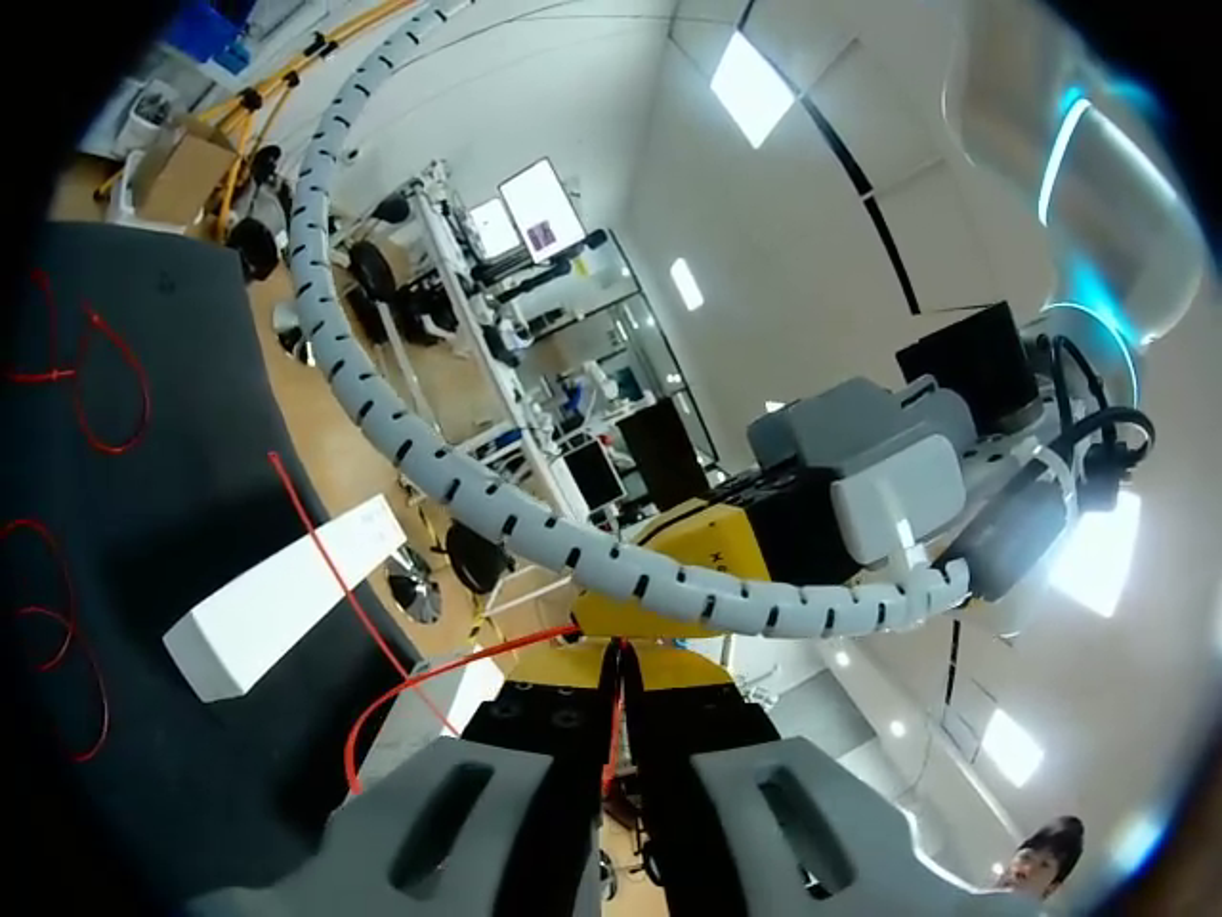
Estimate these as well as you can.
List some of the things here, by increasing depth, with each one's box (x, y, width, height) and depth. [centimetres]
black office chair: [370, 191, 41, 34]; 123.3 cm
black office chair: [349, 241, 46, 61]; 128.7 cm
black office chair: [445, 523, 69, 73]; 162.0 cm
computer monitor: [498, 159, 88, 105]; 198.0 cm
computer monitor: [563, 441, 61, 71]; 221.3 cm
computer monitor: [617, 399, 93, 113]; 231.3 cm

